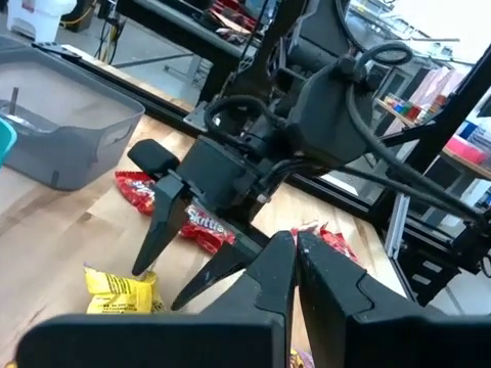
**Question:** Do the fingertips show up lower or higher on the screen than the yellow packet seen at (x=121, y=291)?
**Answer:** Higher.

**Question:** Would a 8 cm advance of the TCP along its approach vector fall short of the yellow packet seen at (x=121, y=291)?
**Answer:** Yes.

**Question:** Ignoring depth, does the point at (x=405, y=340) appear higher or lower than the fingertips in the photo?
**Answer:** Lower.

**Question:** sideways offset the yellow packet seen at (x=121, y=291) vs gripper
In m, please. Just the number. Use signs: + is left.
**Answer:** +0.12

